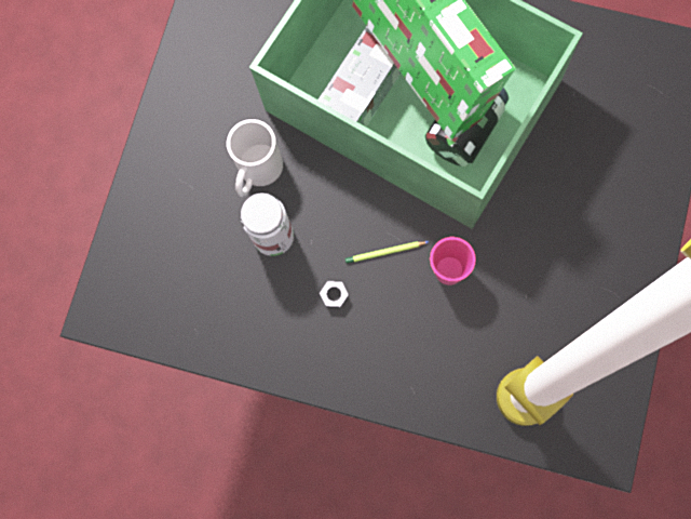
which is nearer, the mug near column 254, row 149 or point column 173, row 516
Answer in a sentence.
Comparing the mug near column 254, row 149 and point column 173, row 516, the smaller distance from the camera belongs to the mug near column 254, row 149.
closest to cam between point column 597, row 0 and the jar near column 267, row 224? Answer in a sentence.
Comparing point column 597, row 0 and the jar near column 267, row 224, the smaller distance from the camera belongs to the jar near column 267, row 224.
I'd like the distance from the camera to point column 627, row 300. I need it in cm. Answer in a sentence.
Looking through the camera, point column 627, row 300 is about 142 cm away.
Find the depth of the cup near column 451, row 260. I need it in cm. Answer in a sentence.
The cup near column 451, row 260 lies at roughly 145 cm from the camera.
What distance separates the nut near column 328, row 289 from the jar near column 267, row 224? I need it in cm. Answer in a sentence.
The real-world distance between the nut near column 328, row 289 and the jar near column 267, row 224 is approximately 17 cm.
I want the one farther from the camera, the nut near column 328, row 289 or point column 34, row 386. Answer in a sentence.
In terms of distance to the camera, between the nut near column 328, row 289 and point column 34, row 386 the larger belongs to point column 34, row 386.
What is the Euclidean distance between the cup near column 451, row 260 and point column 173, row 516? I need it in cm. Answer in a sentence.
distance from the cup near column 451, row 260 to point column 173, row 516 is roughly 114 cm
